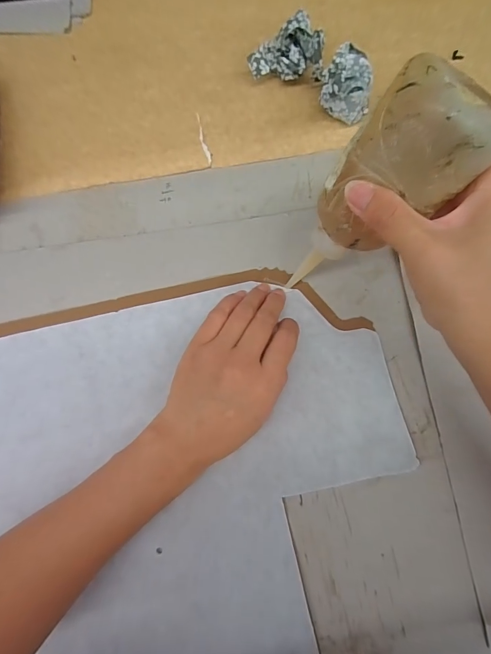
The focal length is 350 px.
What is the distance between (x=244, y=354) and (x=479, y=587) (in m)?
0.248

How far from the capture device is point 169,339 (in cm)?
30.2

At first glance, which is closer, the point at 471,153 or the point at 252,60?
the point at 471,153

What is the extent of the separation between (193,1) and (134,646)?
0.563 metres

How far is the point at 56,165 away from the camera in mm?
319

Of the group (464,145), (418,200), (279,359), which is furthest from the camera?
(279,359)

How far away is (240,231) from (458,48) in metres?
0.266

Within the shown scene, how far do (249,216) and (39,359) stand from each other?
218 mm

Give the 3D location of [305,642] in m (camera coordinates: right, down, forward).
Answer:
(0.044, 0.231, 0.258)

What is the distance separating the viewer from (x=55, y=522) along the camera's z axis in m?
0.224

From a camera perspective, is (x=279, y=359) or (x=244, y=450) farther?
(x=244, y=450)

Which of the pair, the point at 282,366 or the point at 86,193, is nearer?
the point at 282,366

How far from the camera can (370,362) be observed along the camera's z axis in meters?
0.296

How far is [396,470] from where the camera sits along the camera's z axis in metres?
0.279

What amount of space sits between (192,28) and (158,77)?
61 mm

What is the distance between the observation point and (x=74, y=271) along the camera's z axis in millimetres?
309

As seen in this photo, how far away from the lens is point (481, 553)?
0.270m

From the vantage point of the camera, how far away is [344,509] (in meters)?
0.280

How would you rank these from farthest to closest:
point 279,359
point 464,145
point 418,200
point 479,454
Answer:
point 479,454 → point 279,359 → point 418,200 → point 464,145

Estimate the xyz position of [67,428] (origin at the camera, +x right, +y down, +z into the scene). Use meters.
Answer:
(-0.146, 0.083, 0.289)

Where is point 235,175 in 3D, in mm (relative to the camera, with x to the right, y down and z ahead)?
(-10, -138, 325)

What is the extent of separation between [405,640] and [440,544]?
73mm

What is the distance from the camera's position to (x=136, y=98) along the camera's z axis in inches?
12.87
